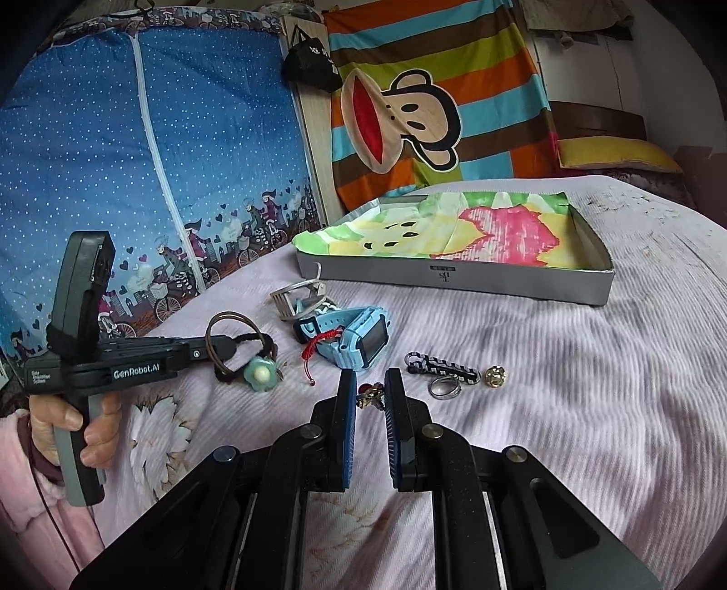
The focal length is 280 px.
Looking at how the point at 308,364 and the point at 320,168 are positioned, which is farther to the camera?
the point at 320,168

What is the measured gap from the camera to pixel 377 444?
0.452ft

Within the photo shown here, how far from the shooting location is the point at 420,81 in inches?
48.16

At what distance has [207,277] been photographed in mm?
855

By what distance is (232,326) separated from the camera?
257mm

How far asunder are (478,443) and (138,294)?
91.8 centimetres

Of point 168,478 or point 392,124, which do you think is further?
point 392,124

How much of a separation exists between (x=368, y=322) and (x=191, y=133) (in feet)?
3.27

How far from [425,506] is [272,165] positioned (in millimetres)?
1228

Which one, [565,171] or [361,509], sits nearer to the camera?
[361,509]

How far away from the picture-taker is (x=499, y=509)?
5.5cm

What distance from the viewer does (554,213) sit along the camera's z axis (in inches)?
13.07

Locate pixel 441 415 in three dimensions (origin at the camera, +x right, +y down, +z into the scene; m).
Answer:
(0.044, 0.062, 0.148)

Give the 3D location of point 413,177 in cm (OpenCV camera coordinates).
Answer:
(24.3, -65.4, 129.3)

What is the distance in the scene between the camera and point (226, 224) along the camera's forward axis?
888 mm

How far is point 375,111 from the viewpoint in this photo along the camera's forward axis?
1.27 m

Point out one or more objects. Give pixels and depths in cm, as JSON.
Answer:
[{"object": "small earring", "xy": [370, 394], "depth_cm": 13.4}]
